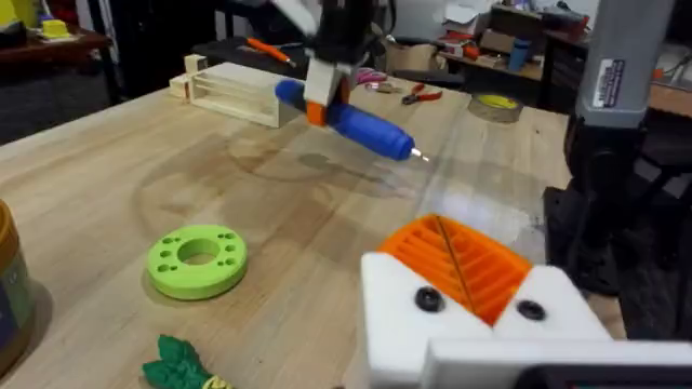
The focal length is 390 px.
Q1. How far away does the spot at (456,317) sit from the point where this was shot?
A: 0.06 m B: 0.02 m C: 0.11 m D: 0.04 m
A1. C

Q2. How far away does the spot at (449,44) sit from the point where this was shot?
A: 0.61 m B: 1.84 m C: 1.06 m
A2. B

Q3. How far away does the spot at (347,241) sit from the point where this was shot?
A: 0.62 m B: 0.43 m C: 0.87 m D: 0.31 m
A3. B

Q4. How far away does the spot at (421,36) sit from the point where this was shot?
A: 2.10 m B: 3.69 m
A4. A

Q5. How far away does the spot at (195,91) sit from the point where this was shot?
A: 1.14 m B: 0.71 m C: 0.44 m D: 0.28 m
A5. B

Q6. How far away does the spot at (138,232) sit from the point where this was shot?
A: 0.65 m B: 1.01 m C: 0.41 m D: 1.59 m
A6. C

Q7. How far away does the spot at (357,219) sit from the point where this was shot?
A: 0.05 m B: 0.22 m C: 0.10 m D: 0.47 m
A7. D

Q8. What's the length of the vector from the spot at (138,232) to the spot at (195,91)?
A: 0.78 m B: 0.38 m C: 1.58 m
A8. B

